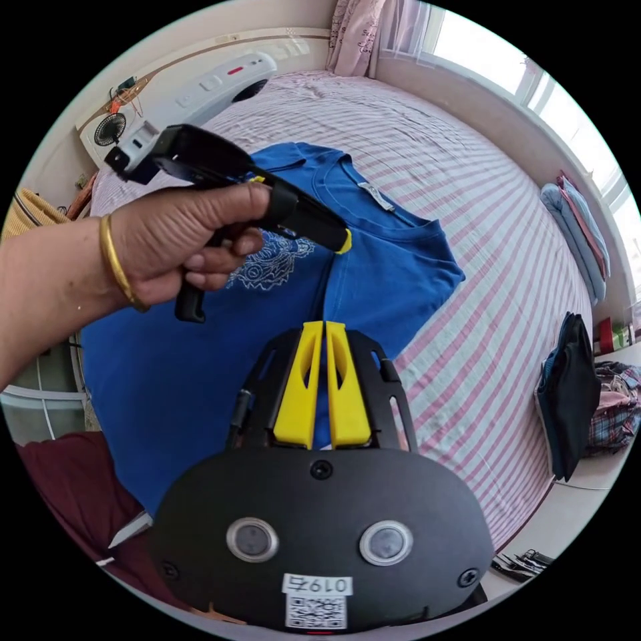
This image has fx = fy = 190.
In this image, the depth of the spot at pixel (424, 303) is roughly 9.2 inches.
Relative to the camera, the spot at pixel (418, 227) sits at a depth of 10.1 inches.
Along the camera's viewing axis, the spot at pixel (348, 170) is 11.9 inches out.
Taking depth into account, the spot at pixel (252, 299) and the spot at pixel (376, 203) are 10.4 inches apart.
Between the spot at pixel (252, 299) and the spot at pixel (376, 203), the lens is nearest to the spot at pixel (252, 299).
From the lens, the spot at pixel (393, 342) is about 8.9 inches away.
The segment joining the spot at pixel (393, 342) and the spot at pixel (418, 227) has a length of 7.7 inches.
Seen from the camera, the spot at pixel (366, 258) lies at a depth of 9.9 inches.
